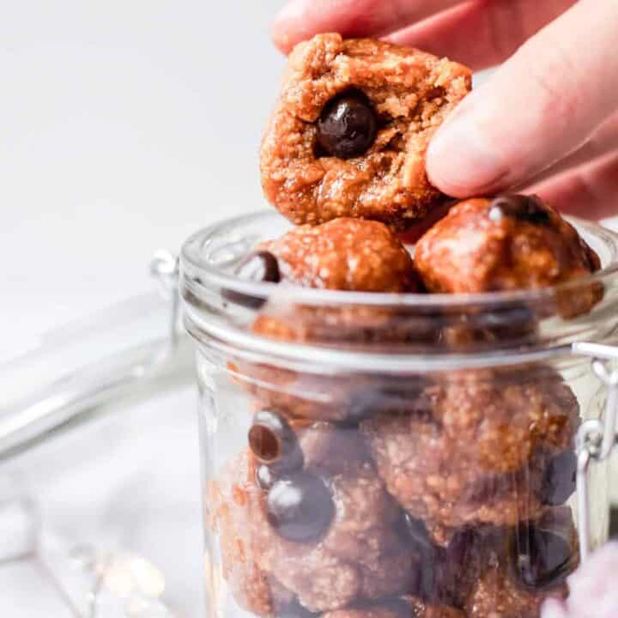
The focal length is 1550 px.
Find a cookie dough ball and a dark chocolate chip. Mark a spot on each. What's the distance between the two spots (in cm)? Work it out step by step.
Cookie dough ball: at (478, 450), depth ≈ 25.0 cm
Dark chocolate chip: at (347, 125), depth ≈ 27.5 cm
Gap across the image ≈ 5.9 cm
Depth gap = 27.5 - 25.0 = 2.5 cm
Distance = sqrt(gap across the image^2 + depth gap^2) = sqrt(5.9^2 + 2.5^2) = 6.4 cm
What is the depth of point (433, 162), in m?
0.258
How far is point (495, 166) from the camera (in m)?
0.252
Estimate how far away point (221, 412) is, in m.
0.283
